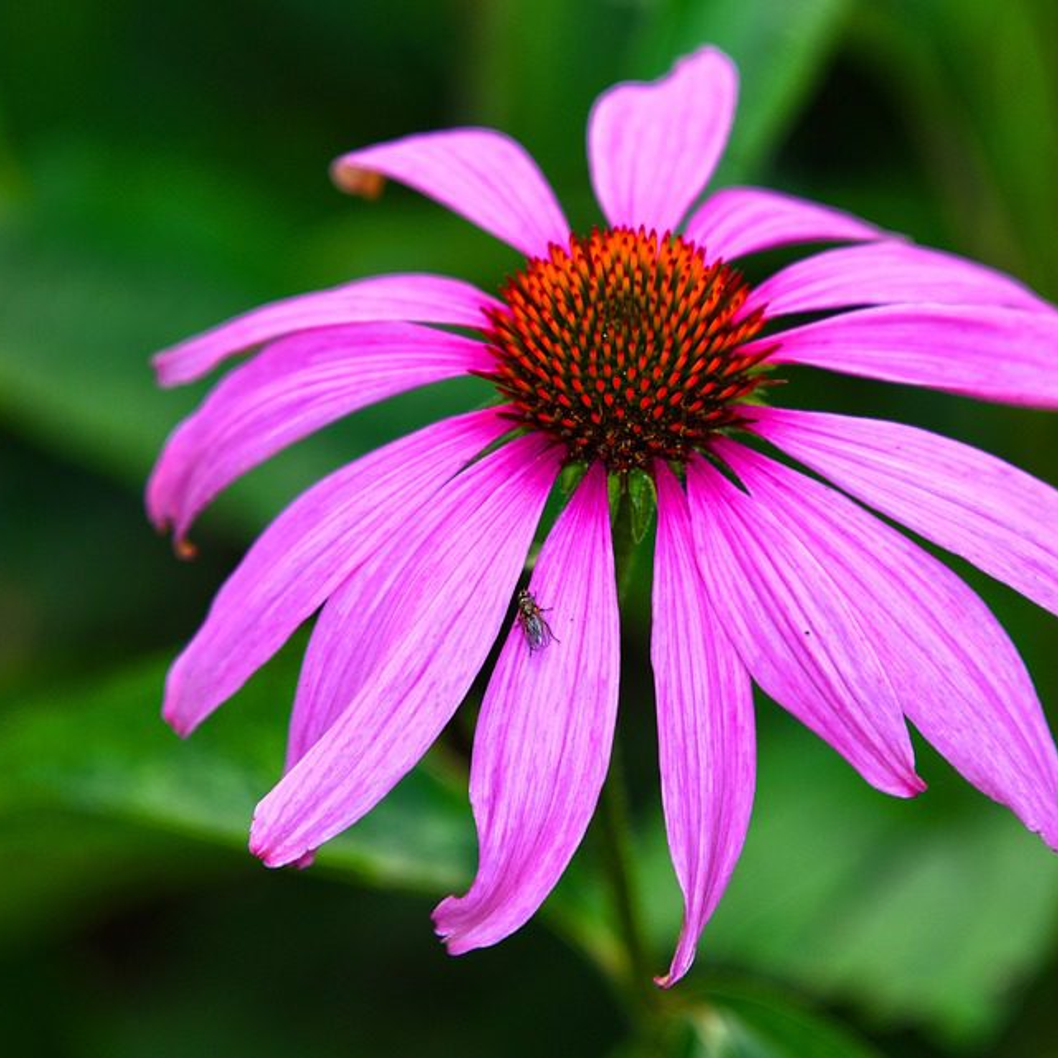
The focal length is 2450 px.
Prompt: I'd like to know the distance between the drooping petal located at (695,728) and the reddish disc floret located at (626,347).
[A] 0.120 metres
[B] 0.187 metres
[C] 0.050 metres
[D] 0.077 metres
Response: C

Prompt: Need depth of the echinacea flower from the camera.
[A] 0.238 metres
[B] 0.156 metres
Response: A

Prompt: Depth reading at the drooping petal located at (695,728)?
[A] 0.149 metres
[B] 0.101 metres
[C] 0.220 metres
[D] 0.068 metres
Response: C

